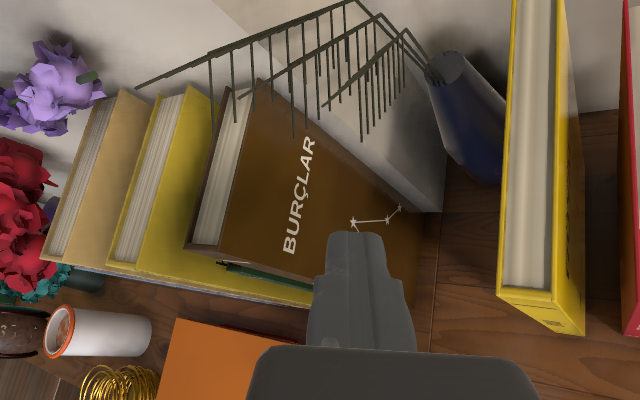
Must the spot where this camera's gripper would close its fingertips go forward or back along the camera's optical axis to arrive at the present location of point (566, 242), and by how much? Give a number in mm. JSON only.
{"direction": "forward", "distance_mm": 66}

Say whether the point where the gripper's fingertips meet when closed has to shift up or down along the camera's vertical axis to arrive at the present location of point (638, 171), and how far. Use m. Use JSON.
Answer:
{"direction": "up", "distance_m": 0.035}

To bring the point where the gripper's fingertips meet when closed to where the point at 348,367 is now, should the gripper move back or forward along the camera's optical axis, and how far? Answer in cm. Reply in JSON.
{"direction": "back", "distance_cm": 12.2}

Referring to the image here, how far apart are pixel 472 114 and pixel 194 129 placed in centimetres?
24.9

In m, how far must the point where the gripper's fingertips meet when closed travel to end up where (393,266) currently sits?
0.303

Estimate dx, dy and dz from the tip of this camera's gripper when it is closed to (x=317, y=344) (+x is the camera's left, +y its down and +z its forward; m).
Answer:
(0.015, 0.014, -0.070)

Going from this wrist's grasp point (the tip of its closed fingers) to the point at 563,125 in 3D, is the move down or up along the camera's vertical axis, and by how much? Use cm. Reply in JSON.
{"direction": "up", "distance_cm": 6.2}

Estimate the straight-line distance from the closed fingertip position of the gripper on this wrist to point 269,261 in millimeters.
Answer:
134

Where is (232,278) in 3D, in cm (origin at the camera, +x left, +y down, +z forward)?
(7.2, 6.5, 33.7)

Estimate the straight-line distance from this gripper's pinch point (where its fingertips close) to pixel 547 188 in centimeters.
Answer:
11.0

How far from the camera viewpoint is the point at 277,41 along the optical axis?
0.874 ft

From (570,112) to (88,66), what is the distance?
13.92 inches

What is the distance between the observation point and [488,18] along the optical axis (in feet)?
1.179

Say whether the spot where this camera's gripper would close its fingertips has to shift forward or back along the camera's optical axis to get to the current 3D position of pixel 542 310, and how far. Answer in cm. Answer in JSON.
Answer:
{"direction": "forward", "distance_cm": 5.7}

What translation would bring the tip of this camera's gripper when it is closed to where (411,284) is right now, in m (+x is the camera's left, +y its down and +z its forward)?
(-0.098, 0.083, 0.331)

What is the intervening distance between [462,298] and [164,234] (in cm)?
35.0

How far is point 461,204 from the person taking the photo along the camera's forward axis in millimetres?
516

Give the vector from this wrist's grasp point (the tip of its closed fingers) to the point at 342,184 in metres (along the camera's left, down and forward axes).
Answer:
(-0.006, -0.035, 0.205)

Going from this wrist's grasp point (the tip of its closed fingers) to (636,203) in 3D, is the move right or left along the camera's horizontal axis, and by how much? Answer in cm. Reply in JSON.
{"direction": "right", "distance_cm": 13.9}

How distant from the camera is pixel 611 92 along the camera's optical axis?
1.405 feet
